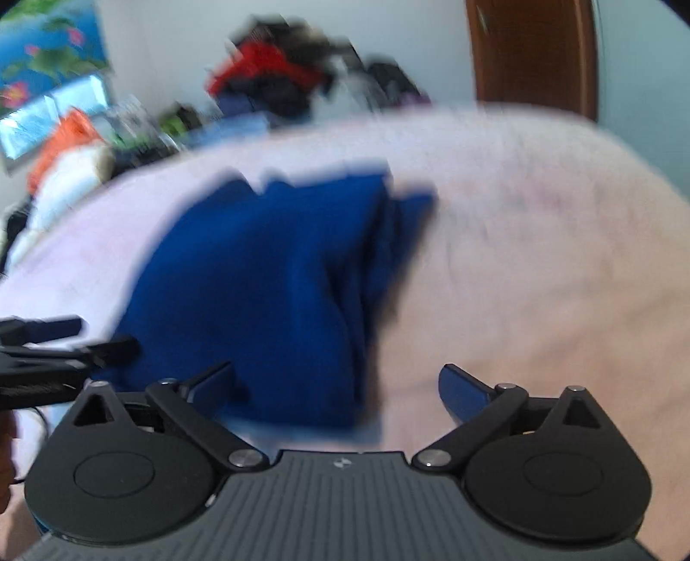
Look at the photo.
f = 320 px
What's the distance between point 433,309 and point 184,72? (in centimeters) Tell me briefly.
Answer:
Going straight from point 433,309 to point 184,72 covers 306.8cm.
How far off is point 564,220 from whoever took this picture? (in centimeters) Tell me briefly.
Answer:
Seen from the camera, point 564,220 lies at a depth of 22.4cm.
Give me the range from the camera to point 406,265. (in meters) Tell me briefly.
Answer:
Point 406,265 has a depth from the camera of 0.222m.
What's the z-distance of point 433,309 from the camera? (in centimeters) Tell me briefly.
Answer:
Point 433,309 is at a depth of 18.7cm.
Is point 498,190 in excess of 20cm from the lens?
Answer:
yes
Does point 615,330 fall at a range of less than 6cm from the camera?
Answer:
no
